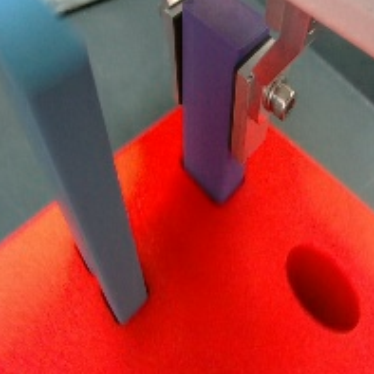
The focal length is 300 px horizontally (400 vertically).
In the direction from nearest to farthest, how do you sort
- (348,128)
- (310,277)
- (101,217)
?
(101,217) < (310,277) < (348,128)

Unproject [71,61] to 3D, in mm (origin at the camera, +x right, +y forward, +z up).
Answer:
(-24, 62, 20)

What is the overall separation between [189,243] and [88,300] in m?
0.052

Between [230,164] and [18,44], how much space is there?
0.116m

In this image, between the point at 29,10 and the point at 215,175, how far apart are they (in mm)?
113

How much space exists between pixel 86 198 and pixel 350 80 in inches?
11.37

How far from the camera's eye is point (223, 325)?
135 mm

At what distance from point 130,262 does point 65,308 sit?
48mm

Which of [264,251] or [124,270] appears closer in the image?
[124,270]

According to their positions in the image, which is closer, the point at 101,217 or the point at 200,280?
the point at 101,217

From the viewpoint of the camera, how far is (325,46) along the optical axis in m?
0.299

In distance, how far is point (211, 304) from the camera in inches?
5.49

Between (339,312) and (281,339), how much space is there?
43 mm

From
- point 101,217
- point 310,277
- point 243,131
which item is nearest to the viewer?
point 101,217

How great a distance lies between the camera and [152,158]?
18.2 cm

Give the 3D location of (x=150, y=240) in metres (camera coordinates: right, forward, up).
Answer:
(-0.019, 0.156, -0.021)

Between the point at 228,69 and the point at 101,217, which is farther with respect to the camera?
the point at 228,69

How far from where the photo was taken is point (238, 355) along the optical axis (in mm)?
129

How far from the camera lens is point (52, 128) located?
0.219 ft

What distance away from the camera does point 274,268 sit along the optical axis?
14.6 centimetres

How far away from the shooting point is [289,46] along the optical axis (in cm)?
10.9

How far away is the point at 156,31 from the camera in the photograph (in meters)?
0.340

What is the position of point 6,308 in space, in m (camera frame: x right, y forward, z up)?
(-0.084, 0.143, -0.042)
